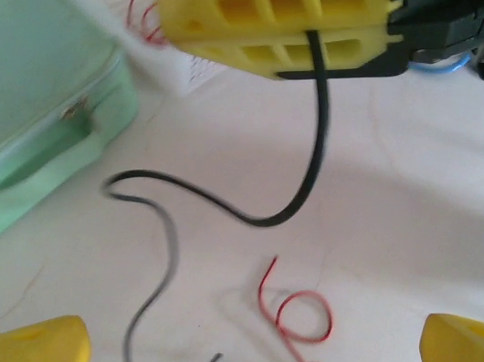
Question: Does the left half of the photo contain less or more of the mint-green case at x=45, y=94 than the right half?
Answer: more

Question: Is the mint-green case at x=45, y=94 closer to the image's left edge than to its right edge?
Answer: yes

